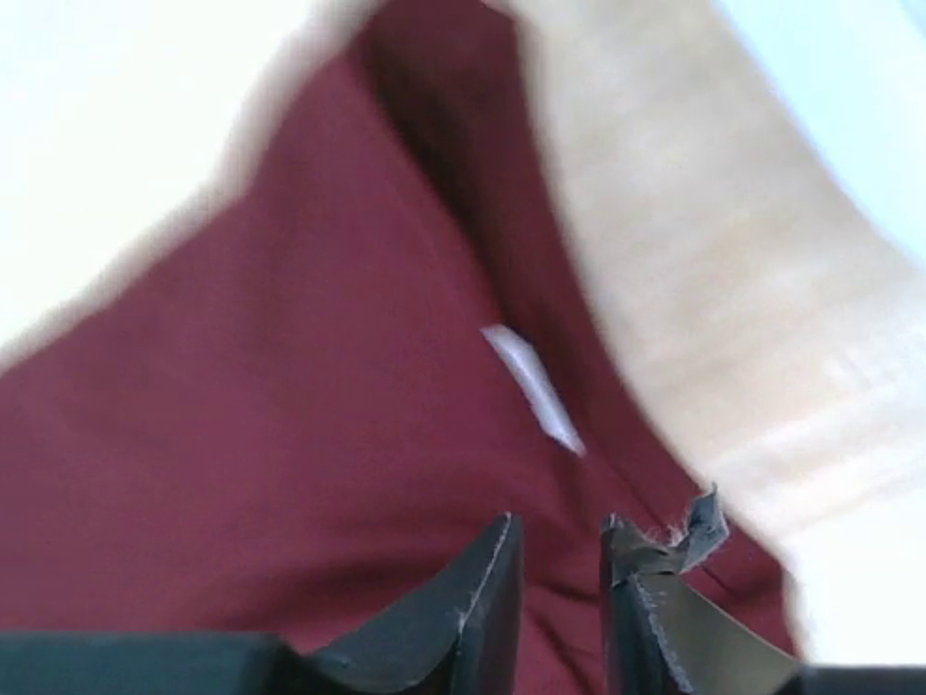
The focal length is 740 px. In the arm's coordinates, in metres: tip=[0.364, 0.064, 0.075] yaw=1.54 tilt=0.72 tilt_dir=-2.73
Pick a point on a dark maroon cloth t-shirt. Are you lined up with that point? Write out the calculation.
Dark maroon cloth t-shirt: pixel (275, 436)
Where the gripper would land if it went straight down: (641, 464)
Error right in the image ≈ -0.125 m
Error up in the image ≈ -0.002 m
Image right, in the arm's axes = (cos(yaw), sin(yaw)) = (cos(1.54), sin(1.54)) = (0.031, 1.000)
Image up, in the arm's axes = (-sin(yaw), cos(yaw)) = (-1.000, 0.031)
Move = error right * image right + error up * image up = -0.125 * (0.031, 1.000) + (-0.002) * (-1.000, 0.031) = (-0.002, -0.125) m
New position = tip + move = (0.364, 0.064) + (-0.002, -0.125) = (0.362, -0.061) m
Length of the move = sqrt((-0.002)^2 + (-0.125)^2) = 0.125 m
Lined up (within 0.02 m)? 0.125 >= 0.02, so no
